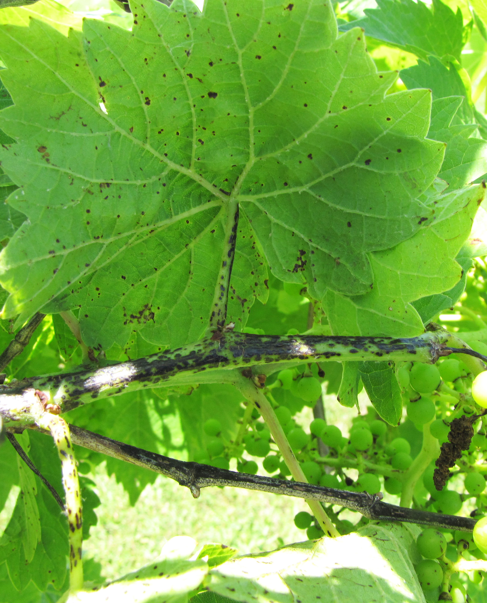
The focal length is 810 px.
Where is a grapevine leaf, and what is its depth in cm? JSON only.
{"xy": [410, 272], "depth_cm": 26.6}
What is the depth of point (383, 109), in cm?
25.2
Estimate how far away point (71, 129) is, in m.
0.25
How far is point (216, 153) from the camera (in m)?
0.27
